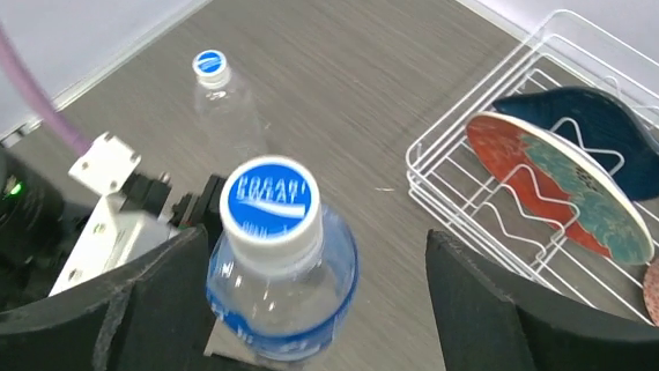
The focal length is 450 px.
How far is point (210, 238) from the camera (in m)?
0.256
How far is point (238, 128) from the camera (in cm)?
50.1
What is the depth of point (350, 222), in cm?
57.5
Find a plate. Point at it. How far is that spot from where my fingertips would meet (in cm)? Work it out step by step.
Where the fingertips would meet: at (314, 239), depth: about 14.9 cm
Plate: at (611, 228), depth: about 45.0 cm
Forward = object depth - fingertip depth = 45.0 - 14.9 = 30.1 cm
Right of the fingertips: about 29.2 cm
Down from the fingertips: about 2.6 cm
Straight-line distance = sqrt(forward^2 + right^2 + down^2) = sqrt(30.1^2 + 29.2^2 + 2.6^2) = 42.0 cm
